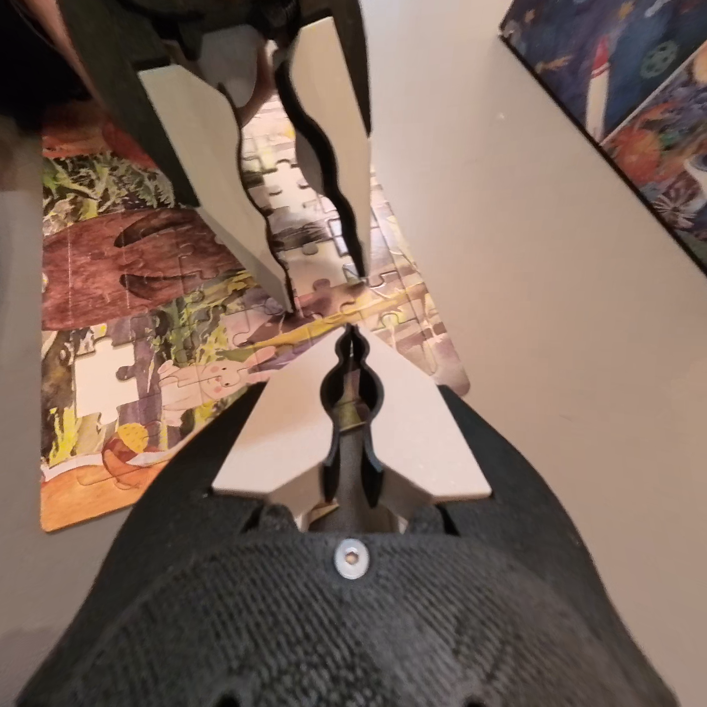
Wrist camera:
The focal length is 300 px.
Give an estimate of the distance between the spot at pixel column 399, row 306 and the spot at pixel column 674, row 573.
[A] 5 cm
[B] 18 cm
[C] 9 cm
B
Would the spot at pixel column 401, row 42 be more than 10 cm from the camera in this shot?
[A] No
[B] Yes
B
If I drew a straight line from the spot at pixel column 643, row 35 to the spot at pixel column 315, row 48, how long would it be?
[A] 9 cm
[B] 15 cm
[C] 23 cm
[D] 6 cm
C
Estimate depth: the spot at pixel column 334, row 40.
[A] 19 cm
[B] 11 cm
B
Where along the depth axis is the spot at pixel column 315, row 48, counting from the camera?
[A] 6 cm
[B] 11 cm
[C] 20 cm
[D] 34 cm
B
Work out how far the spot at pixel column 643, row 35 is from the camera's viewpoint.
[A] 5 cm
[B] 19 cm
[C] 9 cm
B
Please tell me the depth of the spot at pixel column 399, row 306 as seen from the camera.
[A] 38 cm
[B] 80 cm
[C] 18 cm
C
